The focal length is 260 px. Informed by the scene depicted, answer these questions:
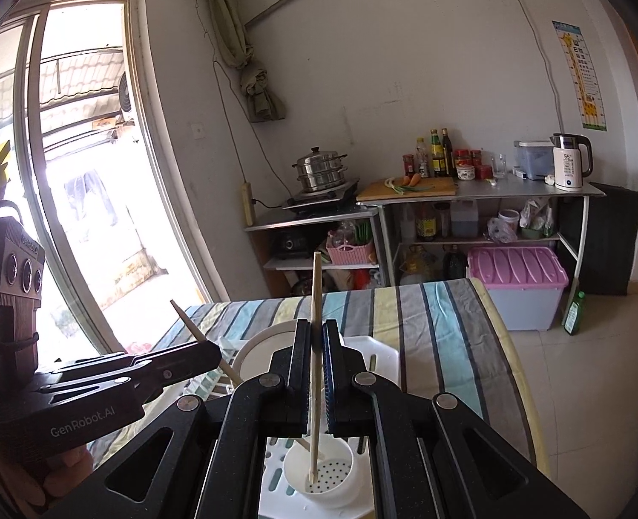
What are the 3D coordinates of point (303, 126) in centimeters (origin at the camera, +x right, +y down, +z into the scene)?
(-9.1, -80.9, 145.3)

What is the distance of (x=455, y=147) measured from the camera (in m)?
1.166

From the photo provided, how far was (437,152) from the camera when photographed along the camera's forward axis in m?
1.181

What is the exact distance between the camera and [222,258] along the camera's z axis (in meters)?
1.256

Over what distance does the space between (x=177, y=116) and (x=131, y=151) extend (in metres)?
1.856

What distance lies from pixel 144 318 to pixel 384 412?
2.827 m

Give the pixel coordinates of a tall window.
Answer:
[81, 181]

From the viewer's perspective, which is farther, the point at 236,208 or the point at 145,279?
the point at 145,279

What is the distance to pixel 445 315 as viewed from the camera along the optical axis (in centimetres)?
39.8

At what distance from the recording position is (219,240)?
1227mm

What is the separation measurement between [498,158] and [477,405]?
4.154ft

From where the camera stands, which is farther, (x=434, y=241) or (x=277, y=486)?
(x=434, y=241)

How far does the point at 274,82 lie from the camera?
53.49 inches

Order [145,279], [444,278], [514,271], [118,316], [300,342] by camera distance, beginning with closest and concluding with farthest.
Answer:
[300,342] → [514,271] → [444,278] → [118,316] → [145,279]

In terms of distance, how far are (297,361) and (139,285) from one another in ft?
12.473

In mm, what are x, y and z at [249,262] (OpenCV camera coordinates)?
(-381, 14, 1415)

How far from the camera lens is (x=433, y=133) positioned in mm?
1155

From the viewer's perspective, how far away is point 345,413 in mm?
66
